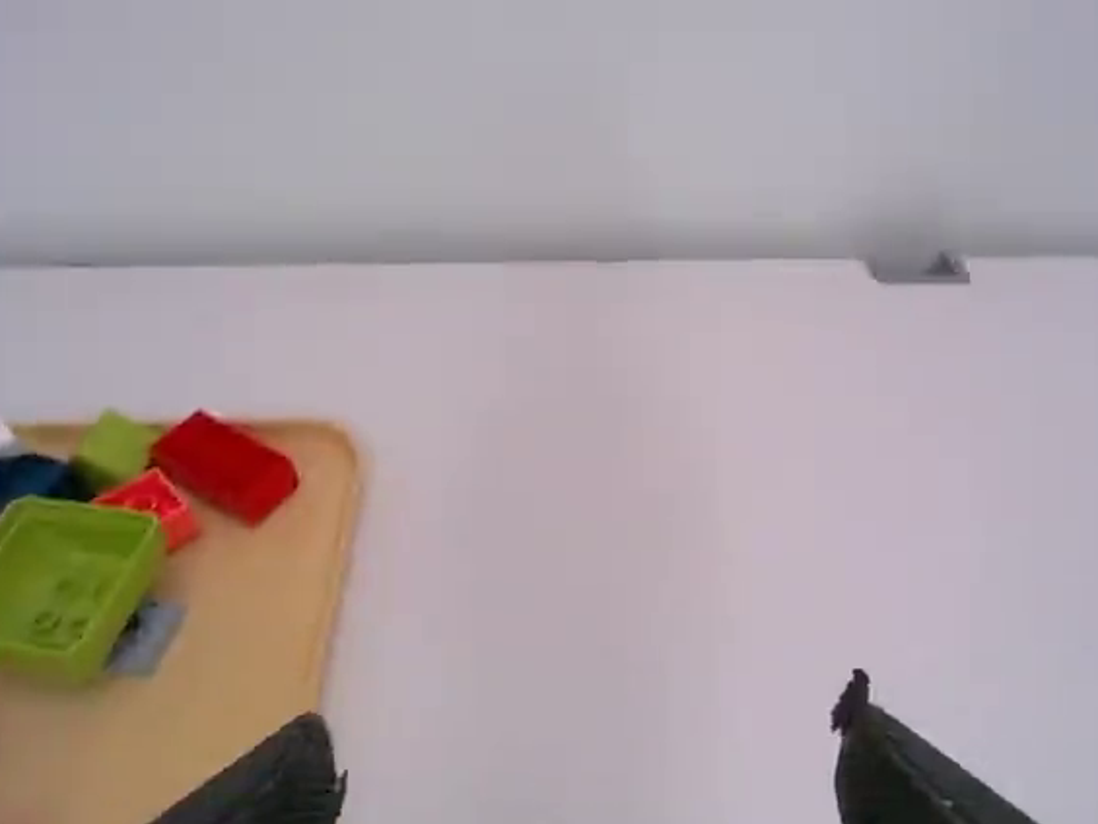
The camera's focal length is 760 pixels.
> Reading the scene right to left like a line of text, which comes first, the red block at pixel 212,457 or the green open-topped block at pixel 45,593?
The red block
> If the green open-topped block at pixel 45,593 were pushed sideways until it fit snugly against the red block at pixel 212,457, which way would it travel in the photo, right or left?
Right
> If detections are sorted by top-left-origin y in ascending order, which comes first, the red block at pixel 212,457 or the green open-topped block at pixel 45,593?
The red block
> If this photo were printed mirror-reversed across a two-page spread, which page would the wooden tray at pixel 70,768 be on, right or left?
Right
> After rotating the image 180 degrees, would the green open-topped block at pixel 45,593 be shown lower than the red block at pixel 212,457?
No
